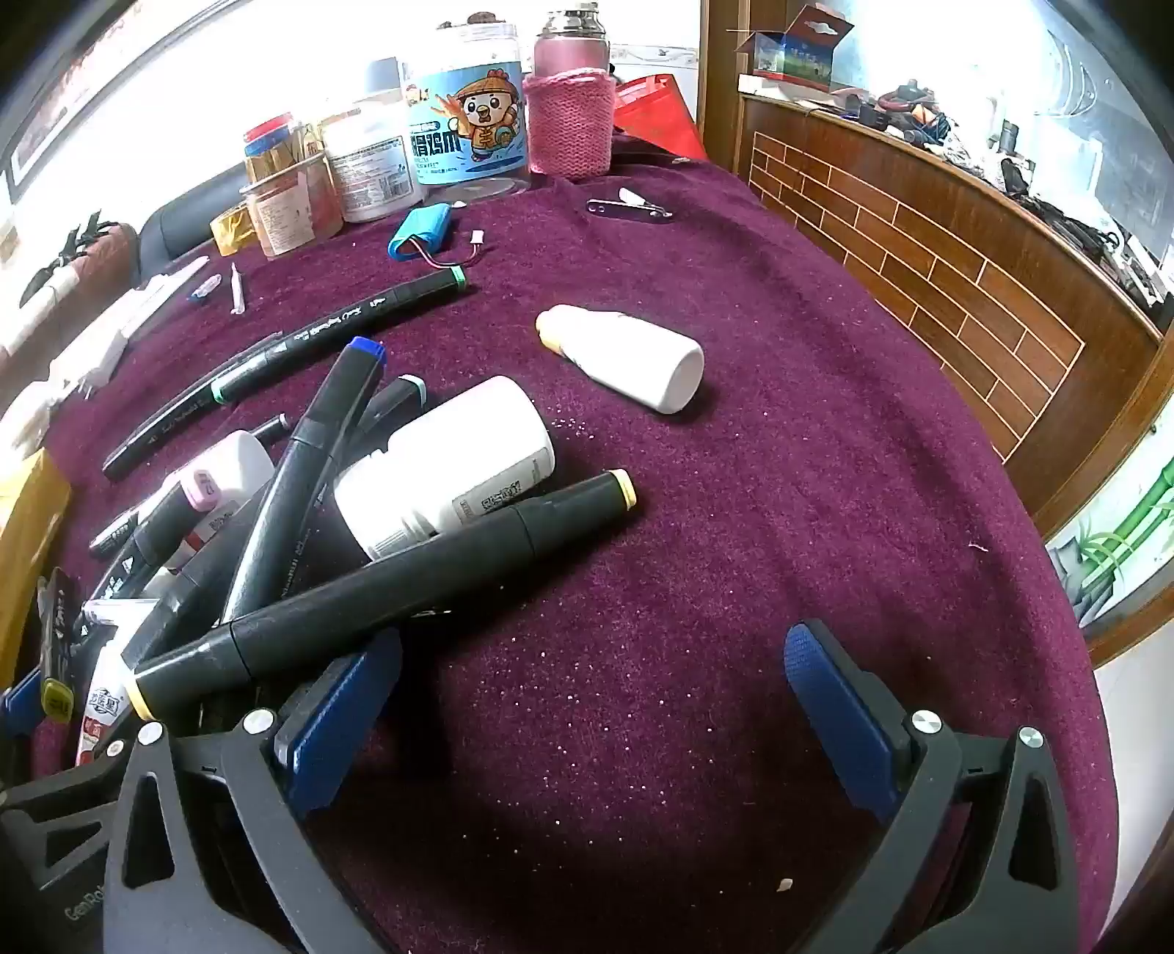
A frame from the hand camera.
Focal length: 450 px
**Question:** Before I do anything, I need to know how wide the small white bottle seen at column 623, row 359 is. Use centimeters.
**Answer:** 2.7 cm

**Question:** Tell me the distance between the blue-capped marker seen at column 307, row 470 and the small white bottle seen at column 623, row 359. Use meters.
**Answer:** 0.103 m

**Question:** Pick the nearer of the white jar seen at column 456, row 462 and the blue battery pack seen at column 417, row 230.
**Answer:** the white jar

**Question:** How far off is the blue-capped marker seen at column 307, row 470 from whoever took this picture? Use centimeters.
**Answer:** 10.1 cm

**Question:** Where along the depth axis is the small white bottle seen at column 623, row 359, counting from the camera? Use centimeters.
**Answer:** 14.6 cm

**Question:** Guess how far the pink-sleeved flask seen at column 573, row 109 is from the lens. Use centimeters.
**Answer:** 27.2 cm

